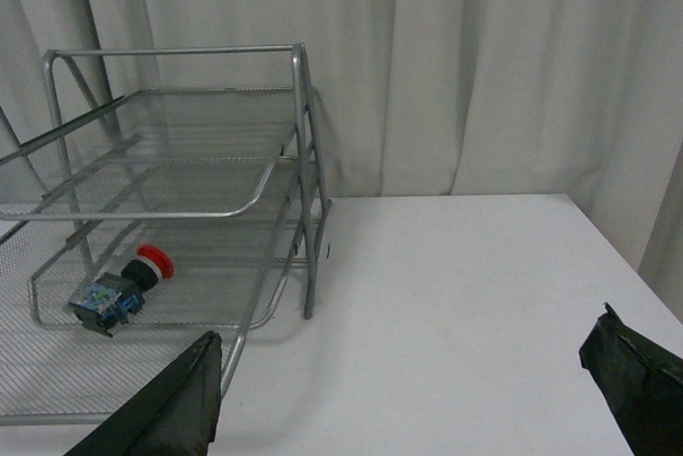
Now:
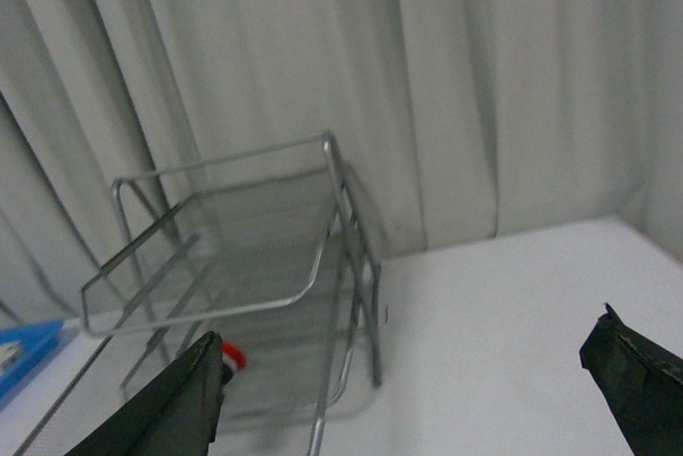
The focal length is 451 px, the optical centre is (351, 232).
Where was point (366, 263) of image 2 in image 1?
[317, 197]
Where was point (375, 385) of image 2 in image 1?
[305, 317]
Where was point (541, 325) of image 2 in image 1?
[477, 284]
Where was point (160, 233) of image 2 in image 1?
[97, 123]
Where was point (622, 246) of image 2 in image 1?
[566, 224]
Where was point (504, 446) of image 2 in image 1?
[420, 390]
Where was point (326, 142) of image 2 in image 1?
[295, 56]
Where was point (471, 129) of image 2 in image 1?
[448, 78]
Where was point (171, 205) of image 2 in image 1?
[115, 97]
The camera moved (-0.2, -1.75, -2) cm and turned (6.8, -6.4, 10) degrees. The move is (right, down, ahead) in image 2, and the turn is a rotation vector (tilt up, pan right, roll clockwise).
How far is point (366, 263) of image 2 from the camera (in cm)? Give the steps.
Same point in image 1: (317, 197)
Lens distortion: small
Without the rotation = (317, 197) rotated by (-6.8, 6.4, -10) degrees = (366, 252)
Shift in y = 252 - 263 = -11 px
Pixels from centre = 252 - 232 = 20 px
Depth = (focal length · move down - pixels from centre · move ahead) / shift = (451 · (-1.75) - 20 · (-2)) / (-11) = (-789.25 - (-40)) / (-11) = -749.25 / (-11) = 68.1 cm
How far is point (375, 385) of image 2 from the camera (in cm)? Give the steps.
Same point in image 1: (305, 317)
Lens distortion: small
Without the rotation = (305, 317) rotated by (-6.8, 6.4, -10) degrees = (375, 376)
Shift in y = 376 - 385 = -9 px, too small to triangulate
Depth ≈ 49.4 cm
